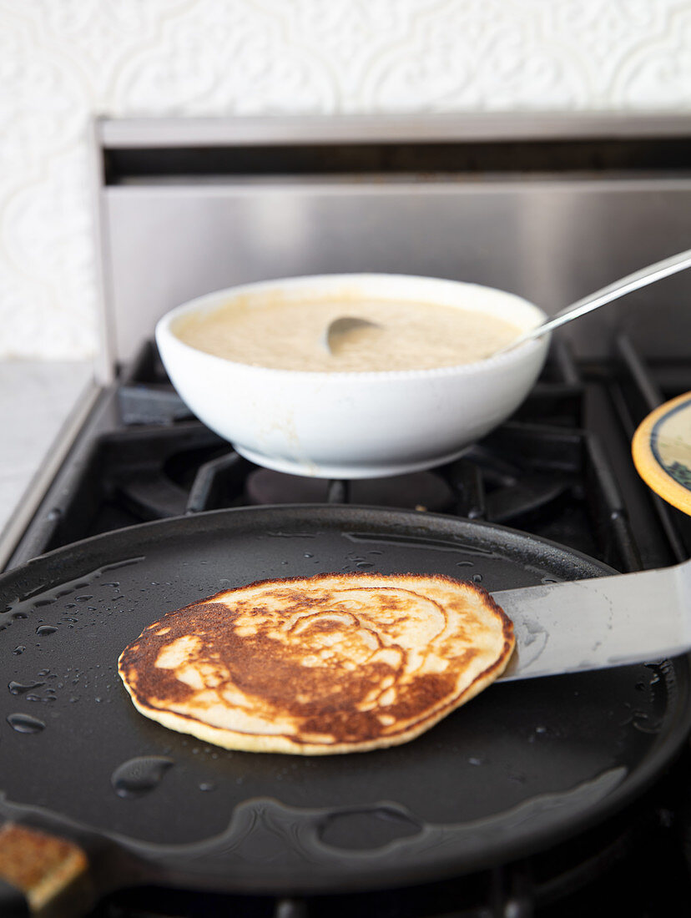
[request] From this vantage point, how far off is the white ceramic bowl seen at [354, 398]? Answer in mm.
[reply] Approx. 656 mm
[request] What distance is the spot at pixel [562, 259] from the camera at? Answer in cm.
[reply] Approx. 94.1 cm
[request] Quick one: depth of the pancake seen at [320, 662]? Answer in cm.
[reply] Approx. 54.2 cm
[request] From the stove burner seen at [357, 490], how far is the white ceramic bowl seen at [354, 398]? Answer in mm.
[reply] Approx. 94 mm
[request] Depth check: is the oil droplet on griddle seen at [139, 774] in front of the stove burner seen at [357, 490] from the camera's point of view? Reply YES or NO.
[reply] YES
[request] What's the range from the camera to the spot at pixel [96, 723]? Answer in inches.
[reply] Approx. 20.8 in
